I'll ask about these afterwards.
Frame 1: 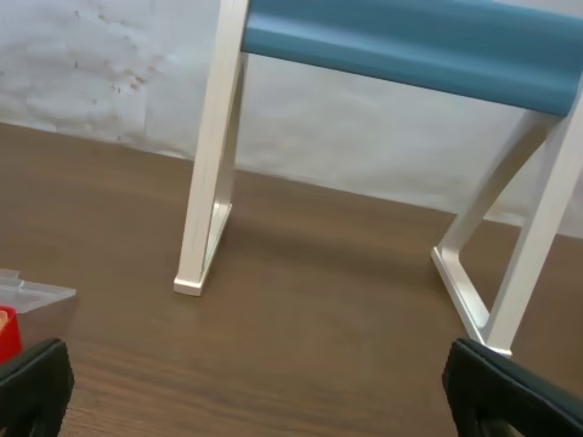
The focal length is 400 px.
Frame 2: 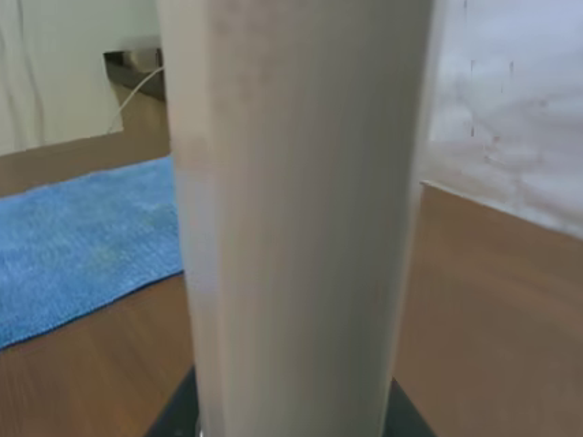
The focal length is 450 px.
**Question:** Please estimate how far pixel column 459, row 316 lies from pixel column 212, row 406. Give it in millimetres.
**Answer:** ~318mm

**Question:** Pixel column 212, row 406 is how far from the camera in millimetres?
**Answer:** ~66mm

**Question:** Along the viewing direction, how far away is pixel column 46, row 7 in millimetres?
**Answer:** ~1304mm

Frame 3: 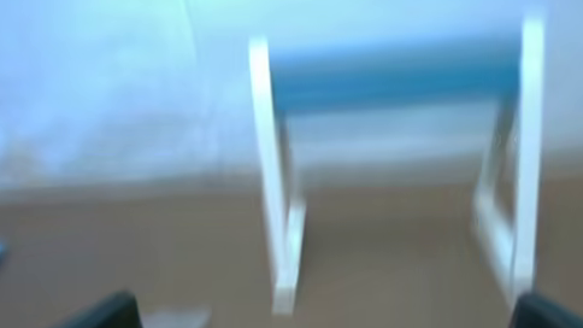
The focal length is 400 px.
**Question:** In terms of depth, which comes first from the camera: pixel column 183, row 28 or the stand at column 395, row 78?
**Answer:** The stand at column 395, row 78

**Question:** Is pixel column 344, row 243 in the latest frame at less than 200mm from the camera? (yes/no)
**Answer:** No

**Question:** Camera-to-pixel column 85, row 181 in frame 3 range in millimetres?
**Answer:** ~813mm

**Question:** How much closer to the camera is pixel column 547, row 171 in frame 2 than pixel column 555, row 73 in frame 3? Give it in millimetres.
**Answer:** 168mm

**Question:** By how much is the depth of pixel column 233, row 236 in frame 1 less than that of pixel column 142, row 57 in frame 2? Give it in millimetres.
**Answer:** 896mm

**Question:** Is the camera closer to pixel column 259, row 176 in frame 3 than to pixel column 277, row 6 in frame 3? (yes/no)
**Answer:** No

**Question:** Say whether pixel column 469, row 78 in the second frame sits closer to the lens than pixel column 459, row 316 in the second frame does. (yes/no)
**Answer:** No

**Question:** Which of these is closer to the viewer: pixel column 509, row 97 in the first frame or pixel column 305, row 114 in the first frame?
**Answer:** Pixel column 509, row 97 in the first frame

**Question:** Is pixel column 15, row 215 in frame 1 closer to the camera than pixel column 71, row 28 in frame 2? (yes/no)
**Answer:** Yes

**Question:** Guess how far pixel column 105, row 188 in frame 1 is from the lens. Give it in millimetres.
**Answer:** ~485mm

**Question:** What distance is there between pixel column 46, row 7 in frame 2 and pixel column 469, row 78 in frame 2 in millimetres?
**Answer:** ~1316mm

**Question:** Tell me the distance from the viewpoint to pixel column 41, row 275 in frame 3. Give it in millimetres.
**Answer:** ~585mm

